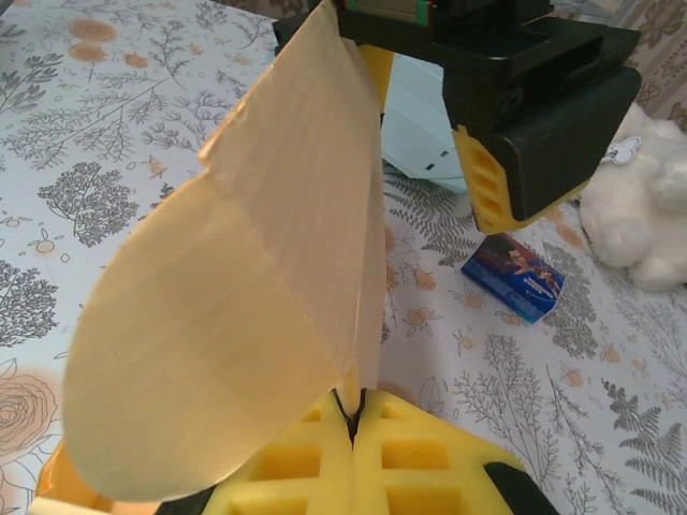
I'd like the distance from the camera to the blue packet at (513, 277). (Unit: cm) 32.9
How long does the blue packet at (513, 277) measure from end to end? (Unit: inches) 2.9
